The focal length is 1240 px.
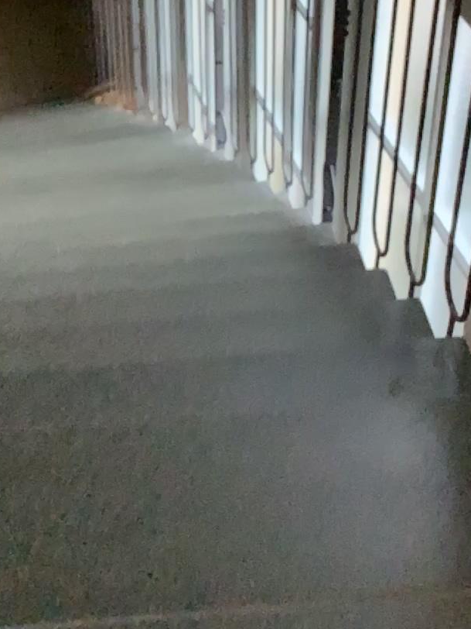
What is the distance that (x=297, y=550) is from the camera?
6.06ft

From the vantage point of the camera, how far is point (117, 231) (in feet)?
13.1

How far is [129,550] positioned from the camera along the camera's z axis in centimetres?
185

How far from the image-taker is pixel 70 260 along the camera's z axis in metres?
3.55

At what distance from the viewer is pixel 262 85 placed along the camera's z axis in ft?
15.6

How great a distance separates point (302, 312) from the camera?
9.22 ft

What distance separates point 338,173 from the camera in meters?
3.66

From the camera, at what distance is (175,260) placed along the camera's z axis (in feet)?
11.4
